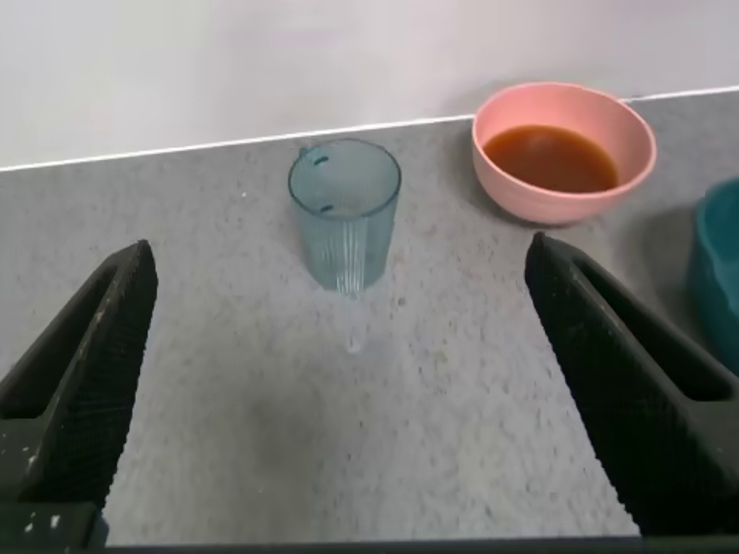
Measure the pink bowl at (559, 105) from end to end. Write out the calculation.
Actual span ≈ 14.3 cm
Edges: (473, 153), (655, 153)
Span in the image = 655 − 473 = 182 px
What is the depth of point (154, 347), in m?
0.428
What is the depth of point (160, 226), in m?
0.507
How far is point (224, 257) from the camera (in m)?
0.477
